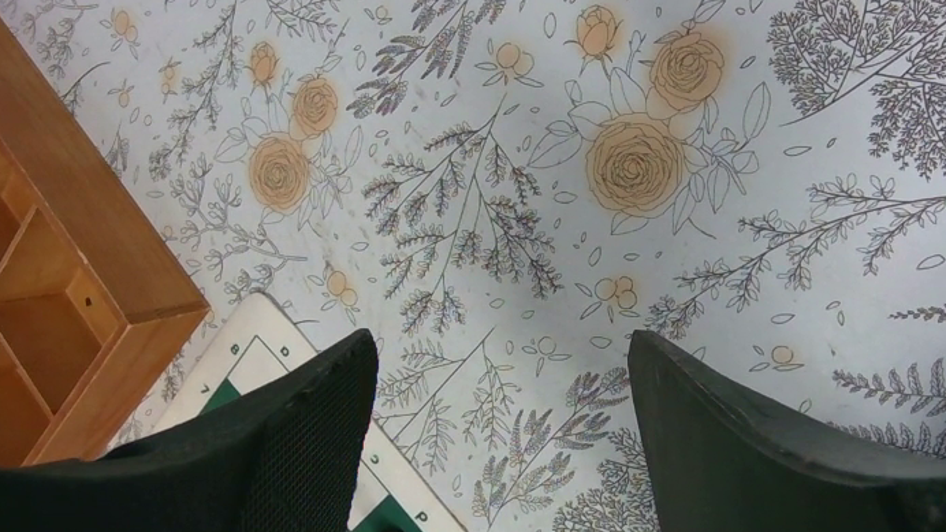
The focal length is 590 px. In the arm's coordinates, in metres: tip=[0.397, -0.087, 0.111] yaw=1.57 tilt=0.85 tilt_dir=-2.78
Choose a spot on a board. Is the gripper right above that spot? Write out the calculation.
Board: pixel (257, 348)
Where the gripper would land: (602, 292)
Error right in the image: about -0.190 m
Error up in the image: about -0.040 m
Image right, in the arm's axes = (cos(yaw), sin(yaw)) = (cos(1.57), sin(1.57)) = (0.001, 1.000)
Image up, in the arm's axes = (-sin(yaw), cos(yaw)) = (-1.000, 0.001)
Move = error right * image right + error up * image up = -0.190 * (0.001, 1.000) + (-0.040) * (-1.000, 0.001) = (0.040, -0.190) m
Target = tip + move = (0.397, -0.087) + (0.040, -0.190) = (0.437, -0.277) m
Length of the move = sqrt(0.040^2 + (-0.190)^2) = 0.194 m
Lined up (within 0.02 m)? 0.194 >= 0.02, so no
